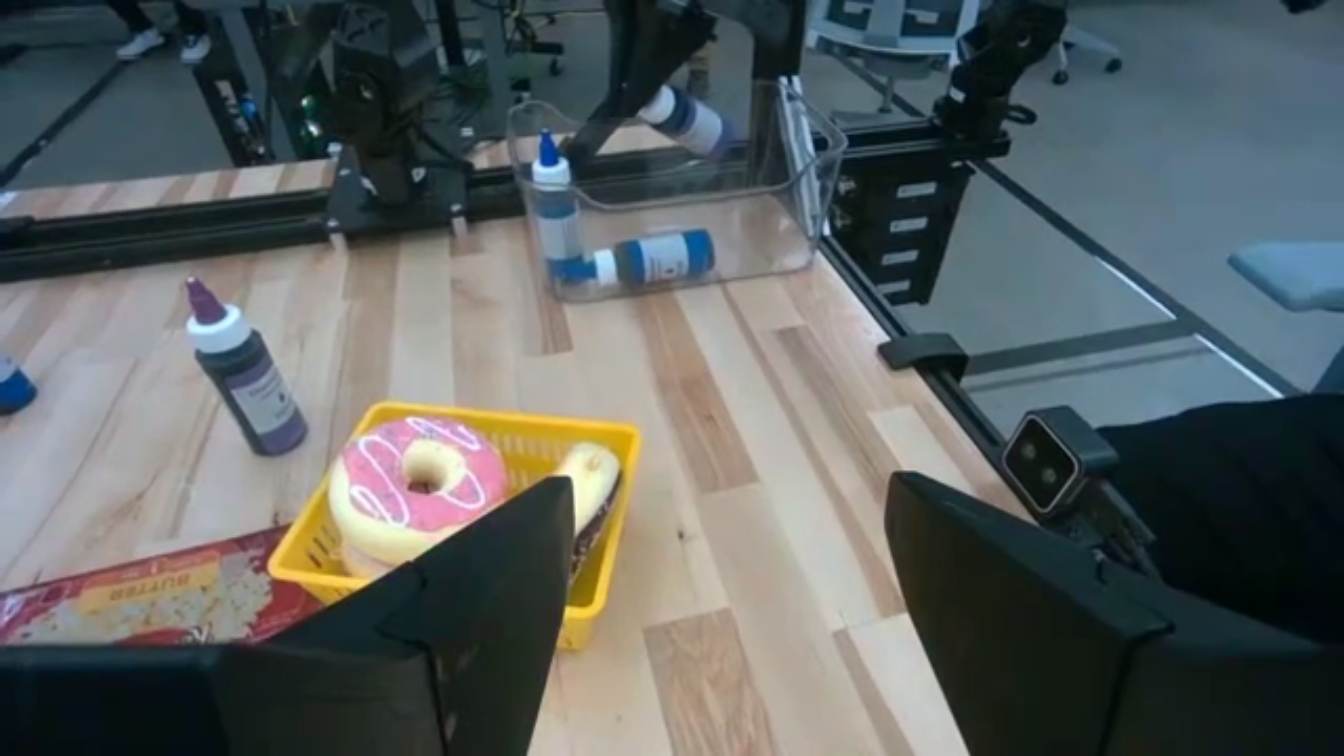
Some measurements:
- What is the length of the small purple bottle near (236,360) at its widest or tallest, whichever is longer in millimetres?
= 119
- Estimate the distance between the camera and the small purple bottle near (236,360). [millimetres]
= 383
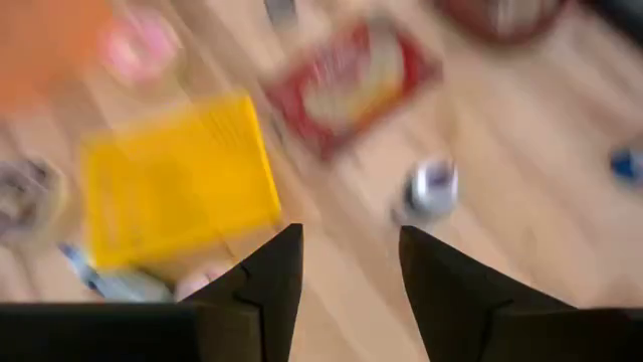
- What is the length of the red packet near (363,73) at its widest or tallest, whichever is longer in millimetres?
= 155
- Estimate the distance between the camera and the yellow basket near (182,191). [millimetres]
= 317
